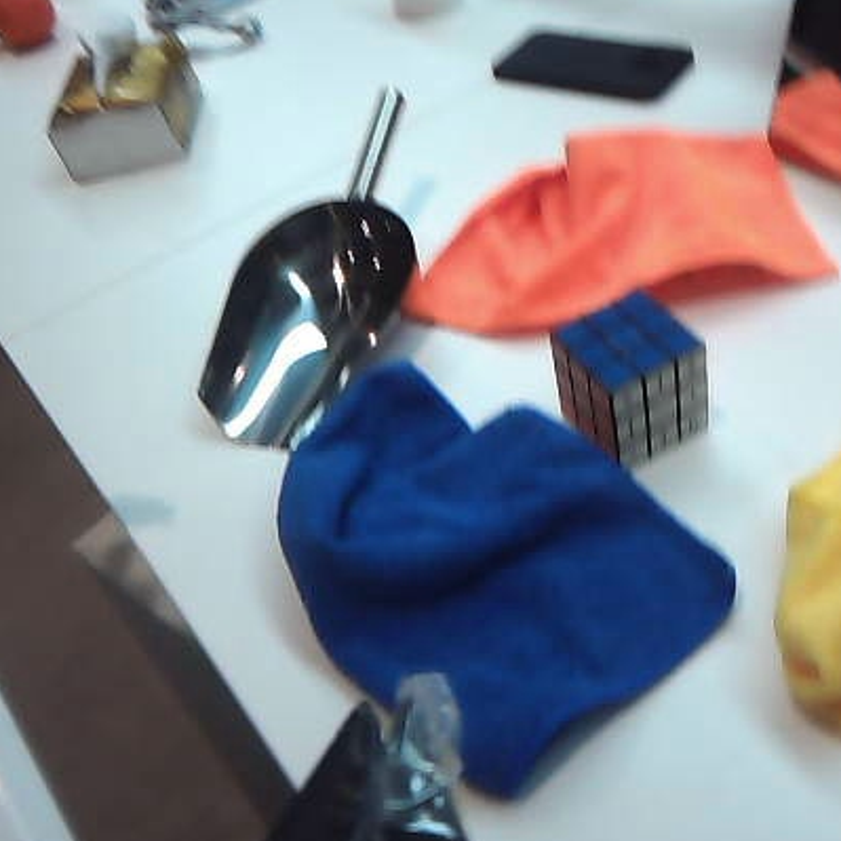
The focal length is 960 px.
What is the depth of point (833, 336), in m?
0.538
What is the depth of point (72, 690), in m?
1.425
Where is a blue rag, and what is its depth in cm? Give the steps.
Location: (487, 574)
Endpoints: (370, 695), (590, 443)
Span in pixels = sqrt((590 - 370)^2 + (695 - 443)^2) = 335 px
Real span ≈ 15.2 cm
Depth = focal length * real span / span in pixels = 960 * 15.2 / 335 = 43.6 cm
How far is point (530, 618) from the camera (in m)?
0.425
